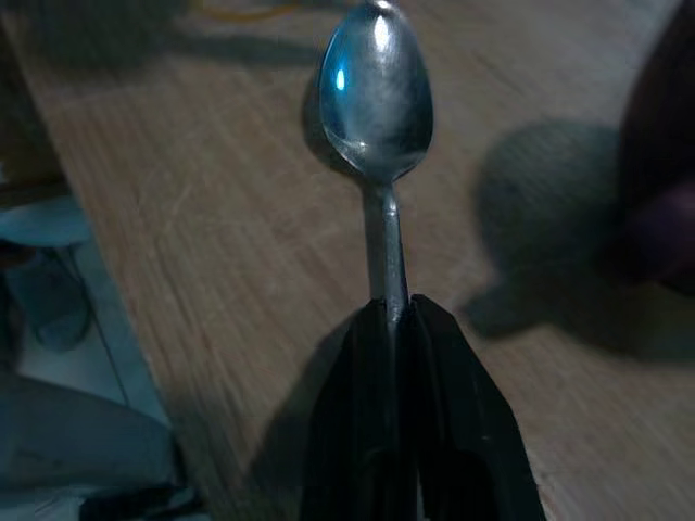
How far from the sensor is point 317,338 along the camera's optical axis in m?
0.108

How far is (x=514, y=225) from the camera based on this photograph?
13.1 centimetres

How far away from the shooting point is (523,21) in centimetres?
18.5

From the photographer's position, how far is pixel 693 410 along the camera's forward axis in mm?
107

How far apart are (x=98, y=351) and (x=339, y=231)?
922 millimetres

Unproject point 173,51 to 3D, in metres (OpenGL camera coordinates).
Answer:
(-0.062, 0.073, -0.157)

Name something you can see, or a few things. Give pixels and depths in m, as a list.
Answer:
- spoon (376, 91): 0.129 m

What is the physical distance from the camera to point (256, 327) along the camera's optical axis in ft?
0.354

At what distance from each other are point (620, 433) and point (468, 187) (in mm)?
76

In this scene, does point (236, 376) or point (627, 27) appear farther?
point (627, 27)

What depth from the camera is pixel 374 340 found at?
0.087 m

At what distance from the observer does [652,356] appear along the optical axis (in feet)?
0.371

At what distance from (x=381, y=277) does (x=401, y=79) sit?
2.34 inches

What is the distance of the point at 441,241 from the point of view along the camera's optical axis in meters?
0.125

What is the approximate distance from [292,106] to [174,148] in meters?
0.040

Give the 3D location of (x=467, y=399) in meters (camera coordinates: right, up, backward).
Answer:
(0.020, -0.024, -0.072)

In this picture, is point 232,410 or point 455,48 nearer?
point 232,410

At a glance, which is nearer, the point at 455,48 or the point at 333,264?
the point at 333,264
